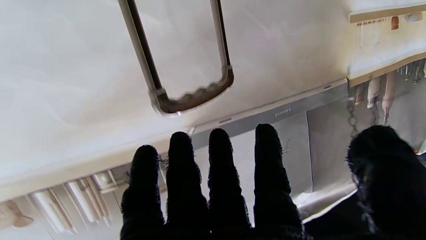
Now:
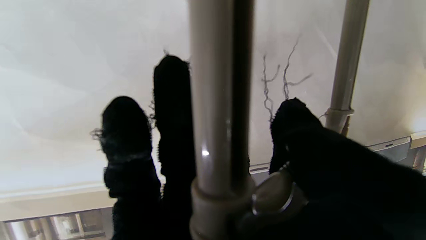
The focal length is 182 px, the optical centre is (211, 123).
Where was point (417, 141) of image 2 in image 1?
[354, 80]
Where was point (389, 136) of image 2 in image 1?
[325, 79]
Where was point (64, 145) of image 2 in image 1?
[90, 126]
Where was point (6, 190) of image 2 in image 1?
[61, 161]
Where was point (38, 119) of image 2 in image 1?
[70, 113]
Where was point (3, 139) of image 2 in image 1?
[52, 129]
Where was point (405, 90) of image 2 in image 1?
[331, 42]
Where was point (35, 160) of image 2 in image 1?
[75, 139]
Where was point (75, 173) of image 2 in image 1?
[101, 143]
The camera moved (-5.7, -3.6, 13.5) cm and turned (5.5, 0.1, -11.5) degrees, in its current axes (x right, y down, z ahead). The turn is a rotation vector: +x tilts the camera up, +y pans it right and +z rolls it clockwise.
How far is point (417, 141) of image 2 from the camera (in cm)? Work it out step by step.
Match in image 1: (354, 80)
Lens distortion: too large to triangulate
Depth ≈ 45.8 cm
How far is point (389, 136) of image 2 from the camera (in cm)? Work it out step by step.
Match in image 1: (325, 79)
Lens distortion: small
Corrected for the turn = (325, 79) rotated by (-5.5, -0.1, 11.5) degrees = (328, 120)
Parallax in x = 328 - 389 = -61 px
Pixels from centre = 328 - 211 = 117 px
Depth = (focal length × move right - pixels from centre × move ahead) / parallax = (182 × (-5.7) - 117 × 13.5) / (-61) = (-1037.4 - 1579.5) / (-61) = -2616.9 / (-61) = 42.9 cm
